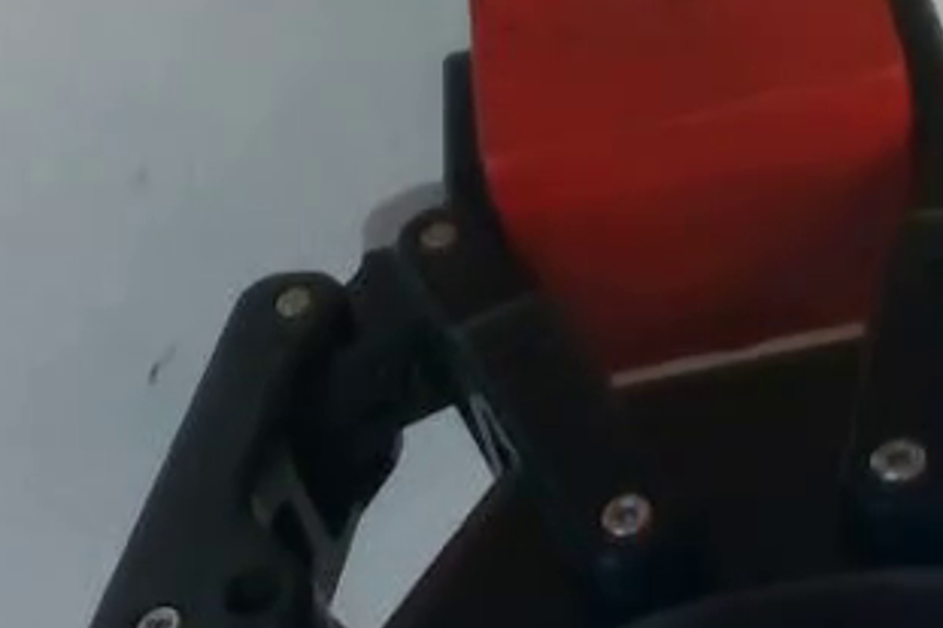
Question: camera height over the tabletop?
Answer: 36.1 cm

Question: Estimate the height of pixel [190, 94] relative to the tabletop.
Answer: 0.0 cm

